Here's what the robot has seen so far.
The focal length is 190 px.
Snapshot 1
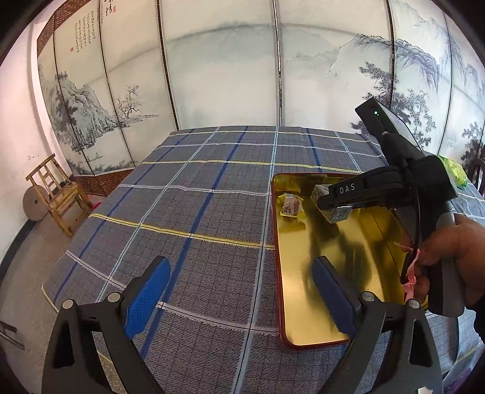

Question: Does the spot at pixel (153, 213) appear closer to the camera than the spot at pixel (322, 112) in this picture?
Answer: yes

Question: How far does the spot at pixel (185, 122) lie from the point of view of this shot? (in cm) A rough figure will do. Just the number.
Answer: 79

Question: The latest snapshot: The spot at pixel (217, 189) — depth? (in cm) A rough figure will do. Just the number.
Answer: 34

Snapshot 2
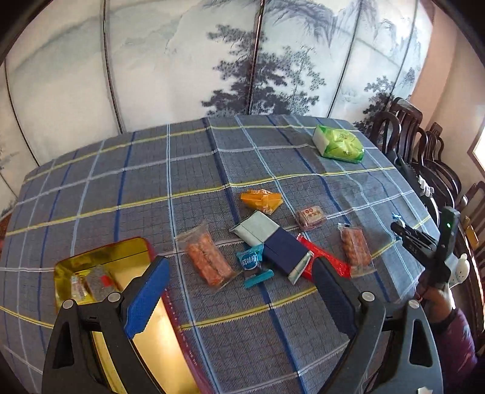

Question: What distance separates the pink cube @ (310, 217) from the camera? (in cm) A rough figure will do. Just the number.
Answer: 29

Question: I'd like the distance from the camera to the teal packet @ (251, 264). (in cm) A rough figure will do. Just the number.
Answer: 23

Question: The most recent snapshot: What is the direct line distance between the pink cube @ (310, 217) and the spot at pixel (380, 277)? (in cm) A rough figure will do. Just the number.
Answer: 18

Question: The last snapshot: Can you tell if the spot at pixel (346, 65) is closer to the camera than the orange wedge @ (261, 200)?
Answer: no

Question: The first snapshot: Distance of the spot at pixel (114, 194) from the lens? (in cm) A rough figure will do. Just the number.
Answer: 36

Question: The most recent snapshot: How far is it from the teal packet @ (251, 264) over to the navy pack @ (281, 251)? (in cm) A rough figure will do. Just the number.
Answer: 5

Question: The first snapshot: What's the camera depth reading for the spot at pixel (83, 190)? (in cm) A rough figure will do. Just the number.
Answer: 135

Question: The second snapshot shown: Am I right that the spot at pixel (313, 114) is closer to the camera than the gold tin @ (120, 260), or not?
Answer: no

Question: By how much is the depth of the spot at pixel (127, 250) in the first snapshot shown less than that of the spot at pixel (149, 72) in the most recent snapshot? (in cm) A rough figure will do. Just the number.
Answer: 18

